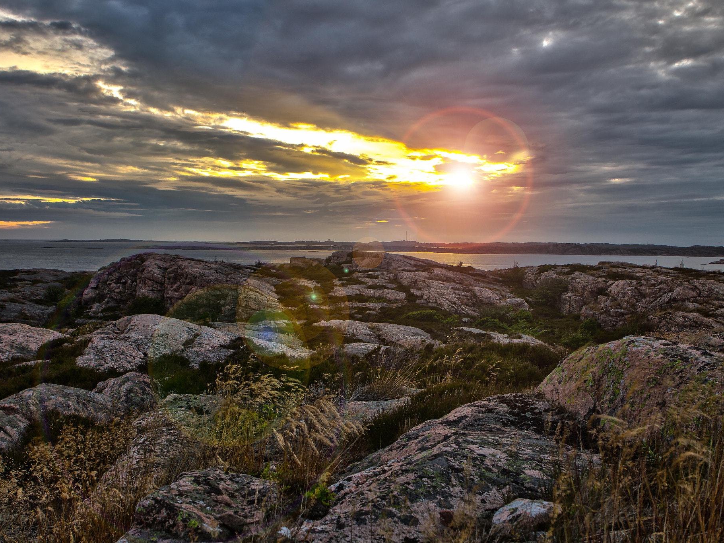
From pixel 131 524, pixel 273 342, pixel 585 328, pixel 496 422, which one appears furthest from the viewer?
pixel 585 328

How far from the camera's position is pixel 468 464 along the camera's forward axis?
276 centimetres

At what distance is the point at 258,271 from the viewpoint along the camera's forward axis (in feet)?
148

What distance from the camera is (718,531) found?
83.0 inches

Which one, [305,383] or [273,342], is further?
[273,342]

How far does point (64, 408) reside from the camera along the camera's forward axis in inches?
294

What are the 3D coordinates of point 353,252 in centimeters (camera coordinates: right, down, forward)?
(-126, -257, 5328)

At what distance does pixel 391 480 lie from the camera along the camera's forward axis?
3.16 metres

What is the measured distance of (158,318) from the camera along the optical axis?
13.5 meters

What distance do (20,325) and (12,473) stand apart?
36.8ft

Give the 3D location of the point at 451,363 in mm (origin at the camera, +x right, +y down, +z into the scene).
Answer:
(2570, 2684, 11103)

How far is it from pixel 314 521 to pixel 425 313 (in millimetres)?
27681

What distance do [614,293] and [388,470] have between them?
3450 cm

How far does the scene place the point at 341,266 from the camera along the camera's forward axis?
50925 mm

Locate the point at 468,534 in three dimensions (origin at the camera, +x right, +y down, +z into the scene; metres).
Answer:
(0.64, 1.59, 2.31)

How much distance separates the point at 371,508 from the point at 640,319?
3005 centimetres

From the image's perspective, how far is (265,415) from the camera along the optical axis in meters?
6.08

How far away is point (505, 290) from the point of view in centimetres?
3969

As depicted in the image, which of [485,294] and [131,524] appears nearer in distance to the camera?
[131,524]

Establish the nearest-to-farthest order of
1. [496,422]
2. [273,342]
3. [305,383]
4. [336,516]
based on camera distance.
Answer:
[336,516]
[496,422]
[305,383]
[273,342]

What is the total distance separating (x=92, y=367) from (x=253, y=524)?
31.8 feet

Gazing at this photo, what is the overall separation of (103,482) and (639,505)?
5283 mm

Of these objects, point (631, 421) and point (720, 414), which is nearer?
point (720, 414)
